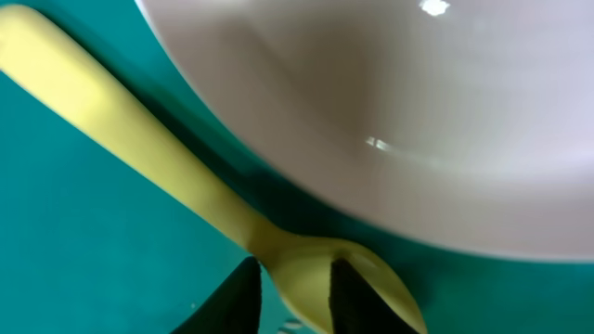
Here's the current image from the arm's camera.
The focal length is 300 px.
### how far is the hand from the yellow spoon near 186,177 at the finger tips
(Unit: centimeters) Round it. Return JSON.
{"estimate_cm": 5}

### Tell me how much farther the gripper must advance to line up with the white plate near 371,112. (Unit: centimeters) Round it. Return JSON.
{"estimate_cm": 1}

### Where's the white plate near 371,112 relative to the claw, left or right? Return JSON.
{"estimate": "right"}

